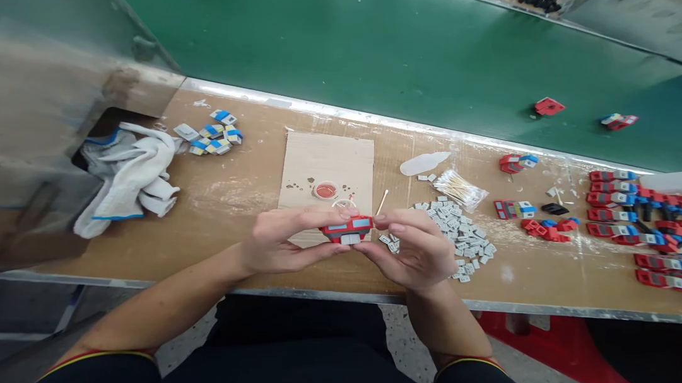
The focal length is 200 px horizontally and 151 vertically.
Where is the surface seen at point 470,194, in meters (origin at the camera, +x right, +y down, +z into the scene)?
(0.236, 0.006, 0.372)

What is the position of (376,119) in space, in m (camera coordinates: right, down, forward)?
(0.069, -0.189, 0.378)

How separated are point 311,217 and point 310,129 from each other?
10.04 inches

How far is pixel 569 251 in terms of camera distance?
423 millimetres

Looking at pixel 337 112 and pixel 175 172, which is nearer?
pixel 175 172

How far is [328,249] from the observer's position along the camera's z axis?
0.183 meters

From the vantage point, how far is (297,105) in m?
0.352

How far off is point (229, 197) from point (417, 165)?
309 millimetres

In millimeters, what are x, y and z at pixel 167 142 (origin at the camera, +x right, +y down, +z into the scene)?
(-248, -93, 266)

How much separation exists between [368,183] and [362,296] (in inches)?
9.22

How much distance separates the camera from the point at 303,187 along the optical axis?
0.323 metres

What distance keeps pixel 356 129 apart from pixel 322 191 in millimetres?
170

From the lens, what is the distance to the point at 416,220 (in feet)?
0.570

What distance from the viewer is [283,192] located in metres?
0.318

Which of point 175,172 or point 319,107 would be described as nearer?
point 175,172

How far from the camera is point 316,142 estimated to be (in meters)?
0.339

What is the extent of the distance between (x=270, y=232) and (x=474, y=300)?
40.4 centimetres

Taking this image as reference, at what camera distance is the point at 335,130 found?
35.4 cm

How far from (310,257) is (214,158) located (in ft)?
0.853

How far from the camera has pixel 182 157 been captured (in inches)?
11.70
